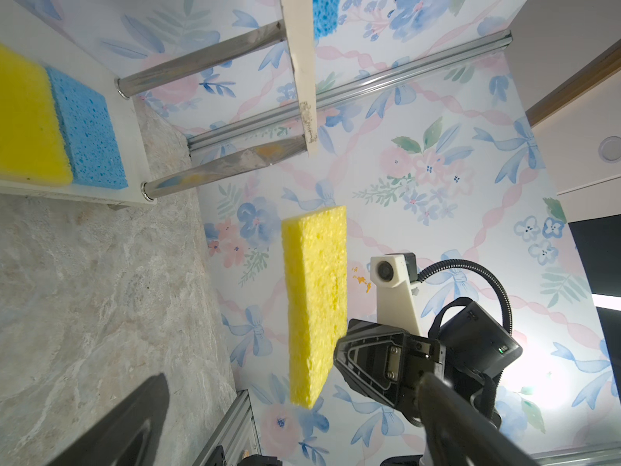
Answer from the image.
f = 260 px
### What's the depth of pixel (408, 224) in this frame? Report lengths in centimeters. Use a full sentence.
From the viewpoint of this photo, pixel (408, 224) is 75.4 centimetres away.

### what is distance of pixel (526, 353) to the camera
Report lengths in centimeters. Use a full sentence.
The distance between the camera and pixel (526, 353) comes out to 69.7 centimetres.

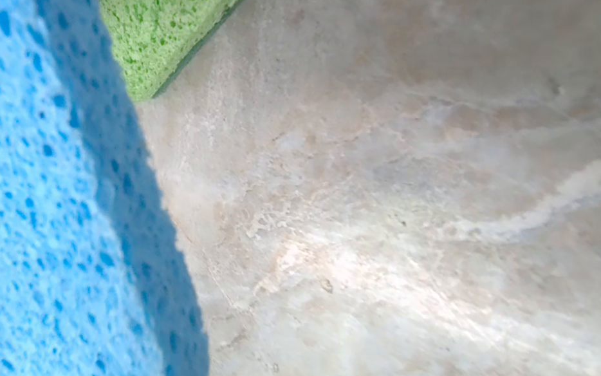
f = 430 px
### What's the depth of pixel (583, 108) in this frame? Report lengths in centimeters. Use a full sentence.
From the viewpoint of this photo, pixel (583, 108) is 16.2 centimetres away.

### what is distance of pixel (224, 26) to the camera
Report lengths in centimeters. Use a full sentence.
The distance between the camera and pixel (224, 26) comes out to 21.9 centimetres.

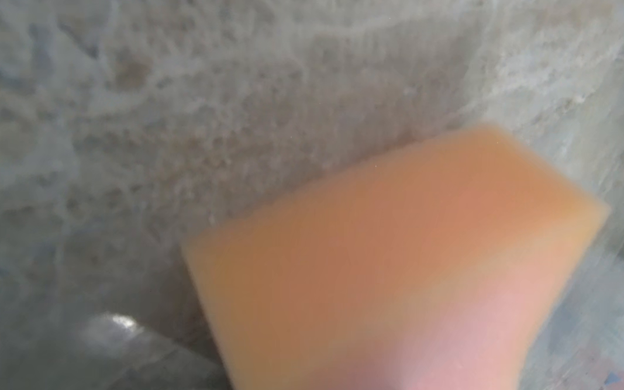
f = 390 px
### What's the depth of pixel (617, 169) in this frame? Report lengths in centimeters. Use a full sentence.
From the viewpoint of this photo, pixel (617, 169) is 20.1 centimetres away.

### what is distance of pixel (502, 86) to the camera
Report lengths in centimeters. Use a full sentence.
The distance between the camera and pixel (502, 86) comes out to 10.2 centimetres.

